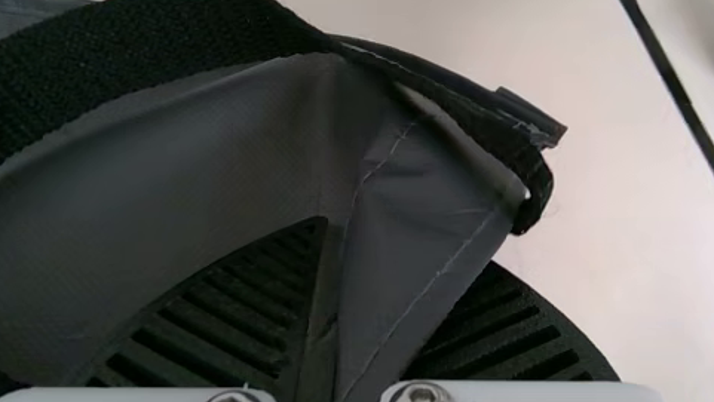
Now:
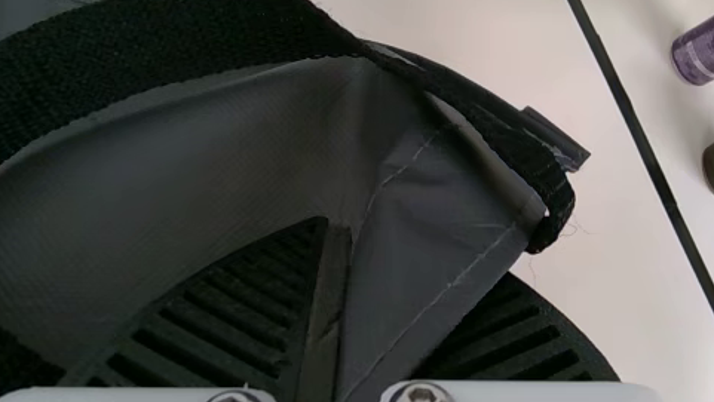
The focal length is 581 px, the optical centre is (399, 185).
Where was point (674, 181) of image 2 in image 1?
[691, 83]
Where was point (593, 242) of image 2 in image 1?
[596, 146]
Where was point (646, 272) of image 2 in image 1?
[658, 175]
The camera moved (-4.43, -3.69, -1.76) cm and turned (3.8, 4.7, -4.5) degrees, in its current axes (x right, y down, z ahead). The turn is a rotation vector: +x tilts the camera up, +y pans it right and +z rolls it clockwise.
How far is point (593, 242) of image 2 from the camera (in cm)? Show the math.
Match in image 1: (596, 146)
Lens distortion: small
Without the rotation = (596, 146) rotated by (-3.8, -4.7, 4.5) degrees = (545, 198)
Parallax in x = 545 - 593 = -48 px
Pixels from centre = 545 - 399 = 146 px
Depth = (focal length * move right - pixels from centre * move ahead) / parallax = (581 * (-4.43) - 146 * (-1.76)) / (-48) = (-2573.83 - (-256.96)) / (-48) = -2316.87 / (-48) = 48.3 cm
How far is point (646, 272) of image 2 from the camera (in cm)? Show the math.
Match in image 1: (658, 175)
Lens distortion: small
Without the rotation = (658, 175) rotated by (-3.8, -4.7, 4.5) degrees = (602, 231)
Parallax in x = 602 - 646 = -44 px
Pixels from centre = 602 - 399 = 203 px
Depth = (focal length * move right - pixels from centre * move ahead) / parallax = (581 * (-4.43) - 203 * (-1.76)) / (-44) = (-2573.83 - (-357.28)) / (-44) = -2216.55 / (-44) = 50.4 cm
